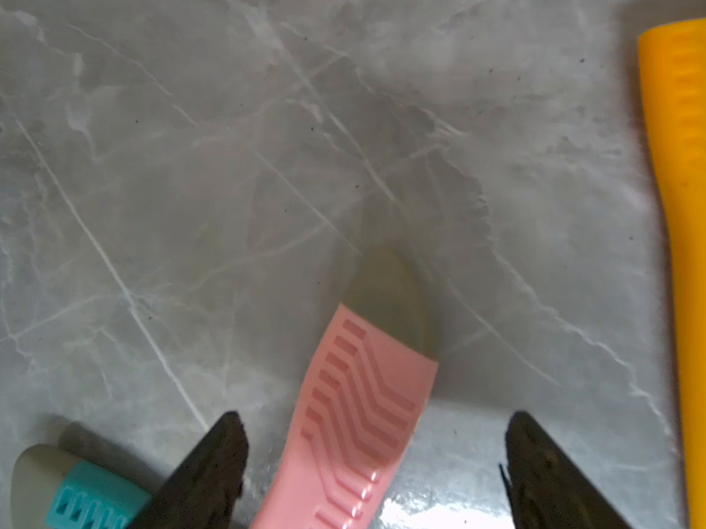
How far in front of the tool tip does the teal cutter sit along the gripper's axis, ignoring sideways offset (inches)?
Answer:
~0.5in
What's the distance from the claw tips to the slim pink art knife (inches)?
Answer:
~0.8in
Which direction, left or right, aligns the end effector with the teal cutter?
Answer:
Left
